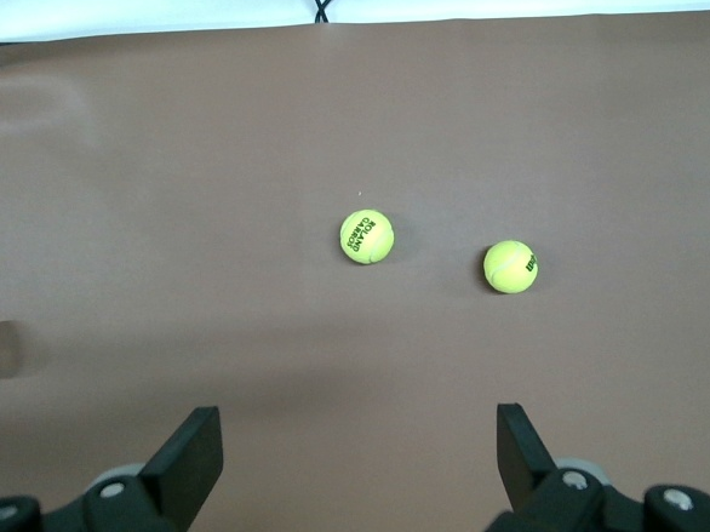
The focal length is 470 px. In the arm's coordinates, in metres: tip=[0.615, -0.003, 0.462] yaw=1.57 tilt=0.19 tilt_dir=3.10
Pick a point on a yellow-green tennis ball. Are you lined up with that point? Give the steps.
Yellow-green tennis ball: pixel (367, 232)
Spot straight below the gripper: (377, 311)
Gap right in the image ≈ -0.010 m
Gap up in the image ≈ 0.102 m
Image right, in the arm's axes = (cos(yaw), sin(yaw)) = (cos(1.57), sin(1.57)) = (0.001, 1.000)
Image up, in the arm's axes = (-sin(yaw), cos(yaw)) = (-1.000, 0.001)
Move = gap right × image right + gap up × image up = -0.010 × (0.001, 1.000) + 0.102 × (-1.000, 0.001) = (-0.102, -0.010) m
New position = tip + move = (0.615, -0.003) + (-0.102, -0.010) = (0.513, -0.013) m
Length of the move = √((-0.102)² + (-0.010)²) = 0.102 m
Lined up (within 0.02 m)? 0.102 ≥ 0.02, so no
